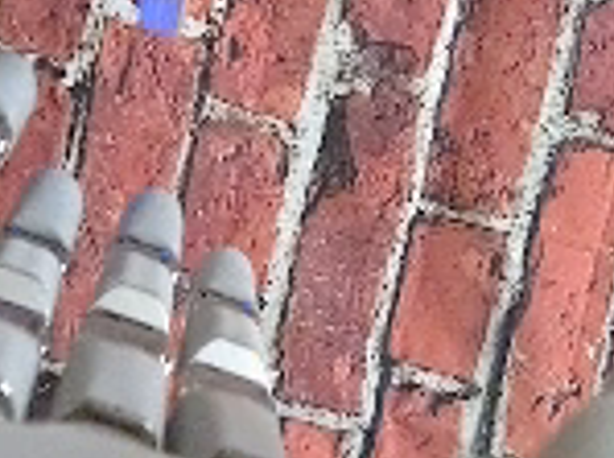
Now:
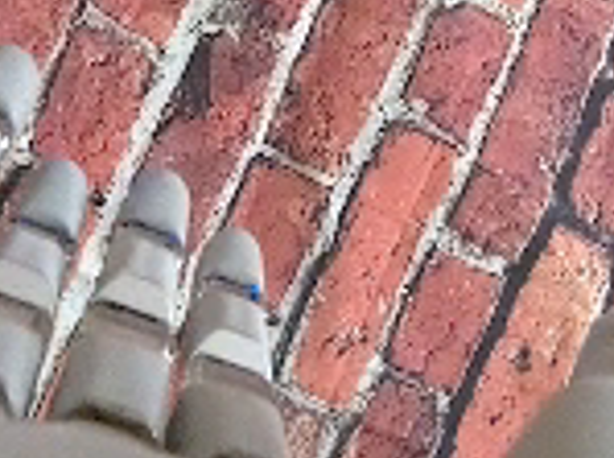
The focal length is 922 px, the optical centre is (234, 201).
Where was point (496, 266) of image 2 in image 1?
out of view
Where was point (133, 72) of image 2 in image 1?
[268, 156]
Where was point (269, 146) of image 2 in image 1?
[429, 201]
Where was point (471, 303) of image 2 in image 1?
out of view
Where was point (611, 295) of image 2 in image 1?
out of view
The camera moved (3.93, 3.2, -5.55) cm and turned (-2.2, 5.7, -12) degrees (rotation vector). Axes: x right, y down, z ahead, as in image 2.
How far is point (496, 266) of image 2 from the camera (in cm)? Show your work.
Match in image 1: out of view, so can't triangulate
Depth by eye ≈ 65.3 cm
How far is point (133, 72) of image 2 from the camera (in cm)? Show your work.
Match in image 1: (268, 156)
Lens distortion: small, but non-square pixels can throw off triangulation
Depth by eye ≈ 60.6 cm
